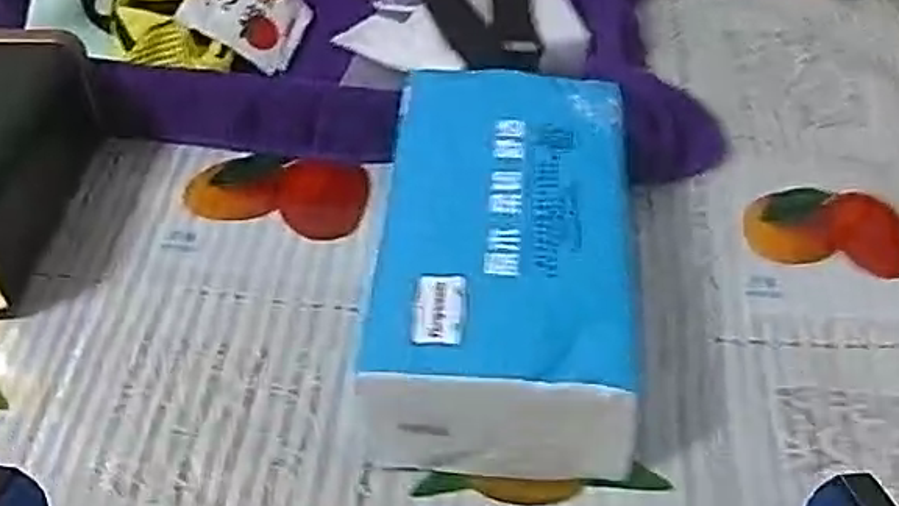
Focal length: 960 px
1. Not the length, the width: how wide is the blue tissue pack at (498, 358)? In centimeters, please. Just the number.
8.4
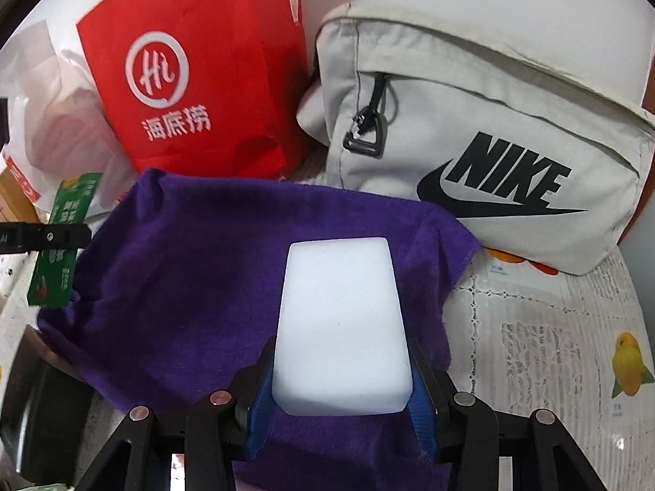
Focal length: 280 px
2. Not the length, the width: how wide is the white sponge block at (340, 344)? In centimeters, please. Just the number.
4.9
